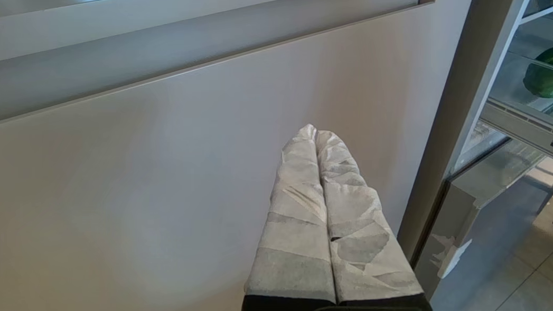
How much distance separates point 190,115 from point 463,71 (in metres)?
0.368

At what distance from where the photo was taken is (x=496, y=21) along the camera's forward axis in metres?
0.389

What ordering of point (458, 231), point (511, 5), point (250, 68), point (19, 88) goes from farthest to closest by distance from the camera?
point (458, 231)
point (511, 5)
point (250, 68)
point (19, 88)

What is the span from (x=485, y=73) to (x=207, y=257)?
401 mm

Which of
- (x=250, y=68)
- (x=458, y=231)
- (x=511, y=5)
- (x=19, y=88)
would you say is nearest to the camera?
(x=19, y=88)

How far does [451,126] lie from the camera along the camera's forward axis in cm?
49.0

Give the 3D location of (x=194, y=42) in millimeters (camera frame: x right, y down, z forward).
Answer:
(-53, -72, 223)

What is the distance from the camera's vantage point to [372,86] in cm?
34.7

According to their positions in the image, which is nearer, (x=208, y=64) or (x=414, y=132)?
(x=208, y=64)

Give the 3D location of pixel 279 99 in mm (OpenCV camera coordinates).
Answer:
(3, -47, 287)

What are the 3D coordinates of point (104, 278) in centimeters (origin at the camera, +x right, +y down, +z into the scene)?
(-14.0, 10.0, 27.9)

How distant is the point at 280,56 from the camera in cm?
26.3

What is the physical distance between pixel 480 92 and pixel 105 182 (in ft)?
1.487

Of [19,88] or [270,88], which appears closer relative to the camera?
[19,88]

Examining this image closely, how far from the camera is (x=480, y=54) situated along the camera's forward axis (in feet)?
1.367

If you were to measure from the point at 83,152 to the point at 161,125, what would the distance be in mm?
50

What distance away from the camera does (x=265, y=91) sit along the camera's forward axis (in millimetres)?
274

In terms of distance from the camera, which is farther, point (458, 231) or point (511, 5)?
point (458, 231)

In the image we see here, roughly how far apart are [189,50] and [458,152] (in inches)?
17.76

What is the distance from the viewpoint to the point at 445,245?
0.591 m

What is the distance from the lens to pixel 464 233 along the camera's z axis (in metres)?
0.544

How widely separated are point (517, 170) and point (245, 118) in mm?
506

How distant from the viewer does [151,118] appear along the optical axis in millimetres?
231
